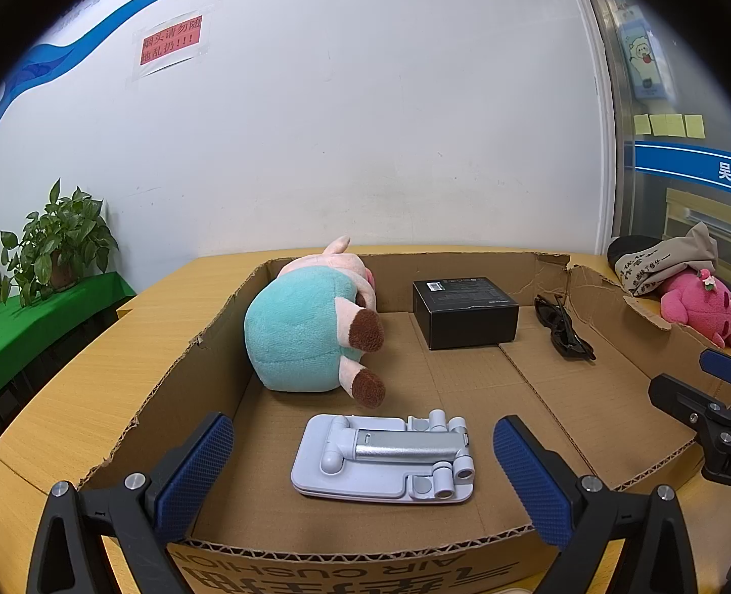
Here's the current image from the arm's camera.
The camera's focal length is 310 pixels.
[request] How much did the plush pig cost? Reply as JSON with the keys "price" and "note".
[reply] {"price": null, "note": "The photo does not show what the plush pig cost."}
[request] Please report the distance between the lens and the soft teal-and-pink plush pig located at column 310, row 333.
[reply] 20.0 cm.
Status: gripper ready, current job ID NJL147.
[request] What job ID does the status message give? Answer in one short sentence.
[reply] The job ID is NJL147.
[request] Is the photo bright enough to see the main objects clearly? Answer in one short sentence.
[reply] Yes, the scene is well lit and the main objects are clear.
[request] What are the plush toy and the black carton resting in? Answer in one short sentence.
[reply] They are resting in a shallow, open cardboard box.
